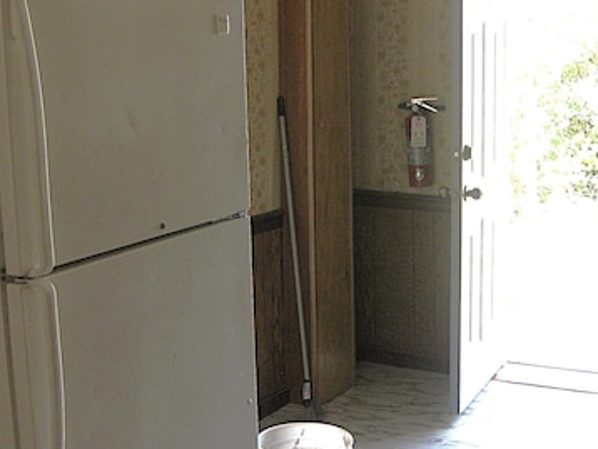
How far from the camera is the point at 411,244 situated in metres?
5.00

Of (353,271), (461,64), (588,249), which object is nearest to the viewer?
(461,64)

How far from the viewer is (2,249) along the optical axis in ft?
7.16

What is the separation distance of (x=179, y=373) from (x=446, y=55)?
2.60 meters

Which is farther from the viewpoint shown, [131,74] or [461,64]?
[461,64]

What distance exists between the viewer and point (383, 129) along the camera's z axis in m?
4.99

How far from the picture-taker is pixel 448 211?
4856 millimetres

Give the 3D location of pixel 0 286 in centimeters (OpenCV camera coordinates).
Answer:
(-59, 12, 219)

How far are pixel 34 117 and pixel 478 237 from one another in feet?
8.82

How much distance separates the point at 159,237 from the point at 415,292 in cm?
265

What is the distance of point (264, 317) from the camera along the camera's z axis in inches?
174

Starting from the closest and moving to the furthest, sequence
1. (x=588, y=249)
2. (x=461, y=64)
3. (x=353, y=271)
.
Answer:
(x=461, y=64)
(x=353, y=271)
(x=588, y=249)

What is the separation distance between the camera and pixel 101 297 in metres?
2.38

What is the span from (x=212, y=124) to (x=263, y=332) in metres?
1.85

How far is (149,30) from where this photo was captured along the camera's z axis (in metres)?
2.48

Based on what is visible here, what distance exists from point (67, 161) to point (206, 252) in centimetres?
55

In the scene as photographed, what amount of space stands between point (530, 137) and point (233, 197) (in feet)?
18.6

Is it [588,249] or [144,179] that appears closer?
[144,179]

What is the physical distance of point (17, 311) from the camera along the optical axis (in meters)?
2.19

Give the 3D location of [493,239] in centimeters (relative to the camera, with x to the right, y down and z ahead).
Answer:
(84, 6, 470)

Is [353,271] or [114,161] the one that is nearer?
[114,161]

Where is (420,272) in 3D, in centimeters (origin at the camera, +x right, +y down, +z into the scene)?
(55, 22, 501)

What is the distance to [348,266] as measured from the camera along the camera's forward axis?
4785 mm
